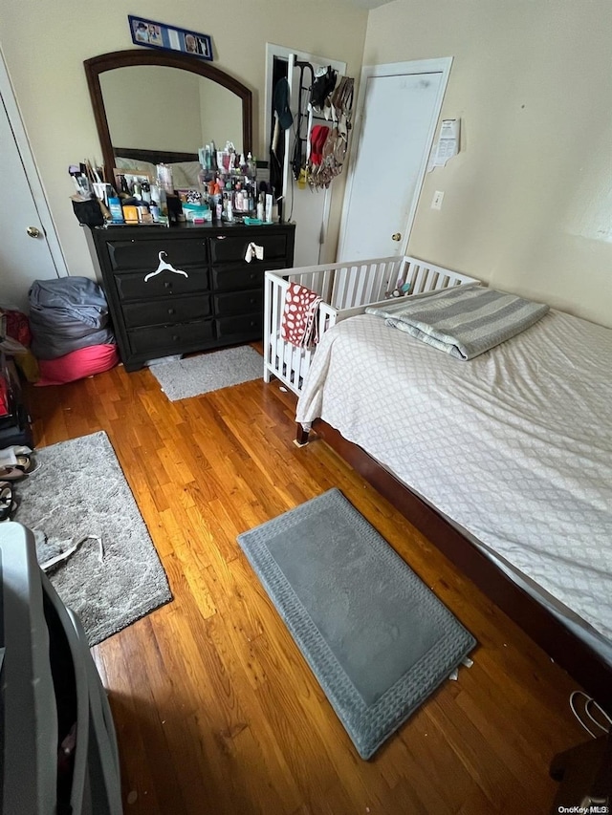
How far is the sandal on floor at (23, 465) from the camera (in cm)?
175.5
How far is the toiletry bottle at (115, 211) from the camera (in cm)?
208.0
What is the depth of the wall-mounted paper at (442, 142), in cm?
233.6
